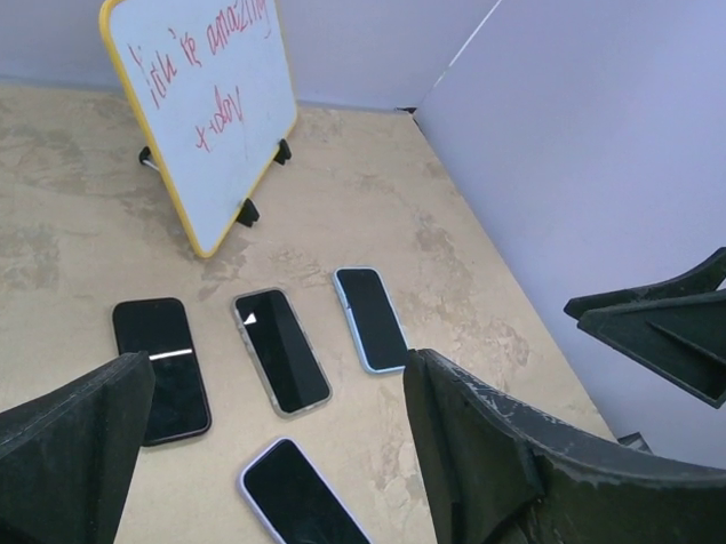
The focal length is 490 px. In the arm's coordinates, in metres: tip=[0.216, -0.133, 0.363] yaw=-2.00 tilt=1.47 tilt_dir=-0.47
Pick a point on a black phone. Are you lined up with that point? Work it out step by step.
Black phone: at (296, 384)
Where the gripper would land if lowered straight down: (119, 534)
Offset right in the picture ≈ 0.156 m
Offset up in the picture ≈ 0.161 m
Picture right, in the arm's axes = (cos(yaw), sin(yaw)) = (cos(-2.00), sin(-2.00)) = (-0.416, -0.909)
Picture up, in the arm's axes = (-sin(yaw), cos(yaw)) = (0.909, -0.416)
Move = offset right * picture right + offset up * picture up = 0.156 * (-0.416, -0.909) + 0.161 * (0.909, -0.416) = (0.081, -0.209) m
New position = tip + move = (0.216, -0.133) + (0.081, -0.209) = (0.297, -0.342) m
Length of the move = sqrt(0.081^2 + (-0.209)^2) = 0.224 m
Lined up (within 0.02 m)? 0.224 >= 0.02, so no
